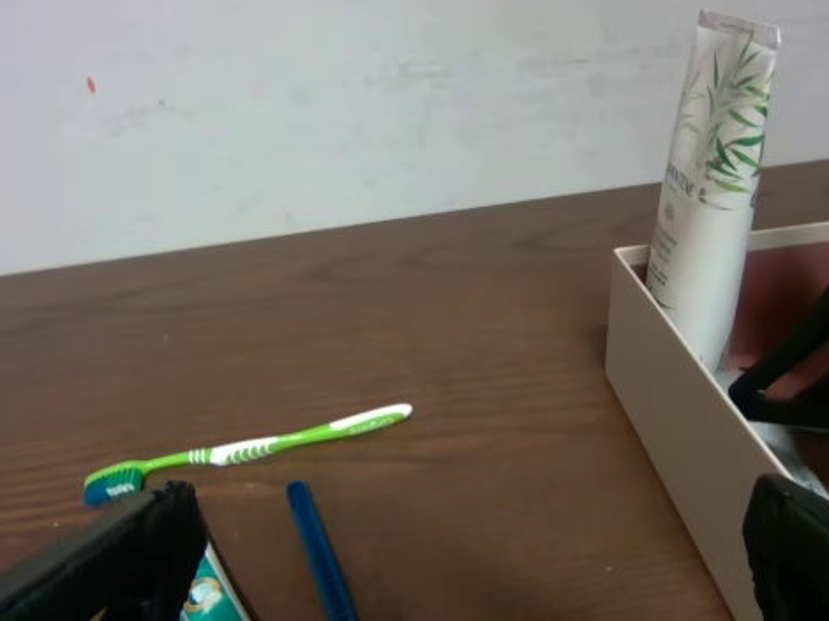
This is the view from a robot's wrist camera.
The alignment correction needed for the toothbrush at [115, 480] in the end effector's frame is 0.191 m left and 0.154 m down.
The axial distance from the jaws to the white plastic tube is 0.176 m.
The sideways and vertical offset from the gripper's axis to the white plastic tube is 0.110 m right and 0.004 m up.
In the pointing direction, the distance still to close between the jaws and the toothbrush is 0.168 m.
